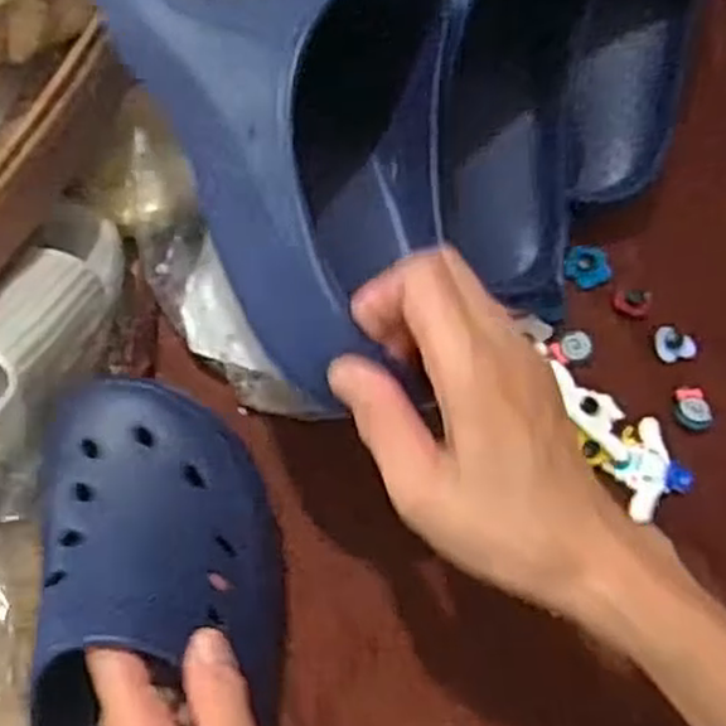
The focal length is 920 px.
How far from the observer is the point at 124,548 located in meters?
0.39

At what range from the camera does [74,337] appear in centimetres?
44.7

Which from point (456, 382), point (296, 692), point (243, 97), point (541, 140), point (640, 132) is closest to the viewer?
point (456, 382)

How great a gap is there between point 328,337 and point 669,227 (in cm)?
32.7

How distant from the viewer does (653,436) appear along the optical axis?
50.7 cm

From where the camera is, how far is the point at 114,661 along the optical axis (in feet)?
1.13

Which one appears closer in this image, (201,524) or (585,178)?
(201,524)

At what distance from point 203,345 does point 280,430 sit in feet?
0.20

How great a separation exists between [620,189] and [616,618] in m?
0.31

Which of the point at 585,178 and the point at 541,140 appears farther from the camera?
the point at 585,178

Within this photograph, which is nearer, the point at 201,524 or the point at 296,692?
the point at 201,524

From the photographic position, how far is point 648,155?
54.9cm

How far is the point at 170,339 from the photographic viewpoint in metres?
0.51

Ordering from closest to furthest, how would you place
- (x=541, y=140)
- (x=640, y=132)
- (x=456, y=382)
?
1. (x=456, y=382)
2. (x=541, y=140)
3. (x=640, y=132)

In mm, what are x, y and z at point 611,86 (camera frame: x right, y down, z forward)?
(140, -158, 552)

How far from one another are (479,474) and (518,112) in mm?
265

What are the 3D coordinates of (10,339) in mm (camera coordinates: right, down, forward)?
(-161, -11, 409)

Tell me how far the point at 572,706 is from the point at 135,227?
1.092ft

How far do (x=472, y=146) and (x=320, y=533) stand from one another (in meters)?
0.22

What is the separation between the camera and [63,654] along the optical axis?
0.35 meters

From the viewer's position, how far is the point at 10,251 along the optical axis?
1.470 feet

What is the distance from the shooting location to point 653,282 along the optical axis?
0.56 m

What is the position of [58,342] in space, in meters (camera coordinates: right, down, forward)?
(-0.148, -0.010, 0.434)
